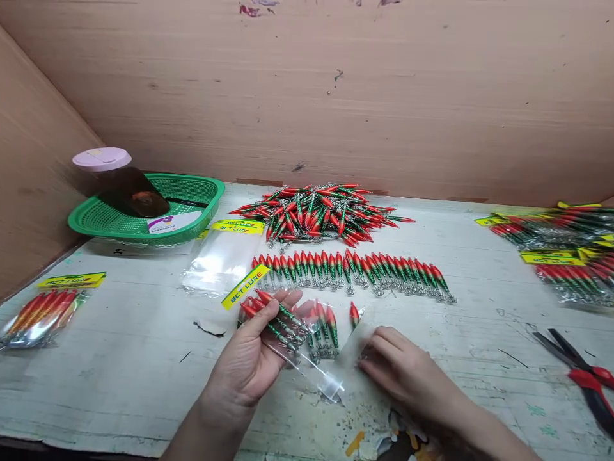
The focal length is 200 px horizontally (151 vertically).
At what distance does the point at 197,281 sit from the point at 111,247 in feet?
0.81

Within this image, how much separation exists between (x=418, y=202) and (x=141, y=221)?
74.2cm

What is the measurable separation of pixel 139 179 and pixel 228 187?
19.8 cm

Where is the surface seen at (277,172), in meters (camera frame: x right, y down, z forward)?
(-0.074, -0.187, 0.491)

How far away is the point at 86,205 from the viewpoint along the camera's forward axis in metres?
0.40

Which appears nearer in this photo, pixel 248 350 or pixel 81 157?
pixel 248 350

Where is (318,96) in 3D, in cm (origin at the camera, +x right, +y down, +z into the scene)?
(1.8, -29.6, 33.9)

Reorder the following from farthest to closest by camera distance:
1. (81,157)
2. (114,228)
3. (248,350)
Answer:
(114,228)
(81,157)
(248,350)

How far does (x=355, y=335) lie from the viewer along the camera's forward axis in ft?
1.06

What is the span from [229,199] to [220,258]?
240 mm

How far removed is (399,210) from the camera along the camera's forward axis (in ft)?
1.84

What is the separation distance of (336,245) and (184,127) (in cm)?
45.8

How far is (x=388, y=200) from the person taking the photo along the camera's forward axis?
1.894 feet

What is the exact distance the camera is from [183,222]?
452 millimetres

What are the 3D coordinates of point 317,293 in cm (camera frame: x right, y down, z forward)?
(1.9, 15.6, 37.4)

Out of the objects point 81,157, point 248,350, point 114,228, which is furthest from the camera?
point 114,228

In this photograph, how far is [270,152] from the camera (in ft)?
1.45

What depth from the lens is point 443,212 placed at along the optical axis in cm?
58.0

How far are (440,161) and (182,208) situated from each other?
0.63 metres

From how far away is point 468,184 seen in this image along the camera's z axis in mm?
503

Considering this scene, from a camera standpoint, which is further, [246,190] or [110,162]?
[246,190]

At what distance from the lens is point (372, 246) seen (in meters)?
0.48
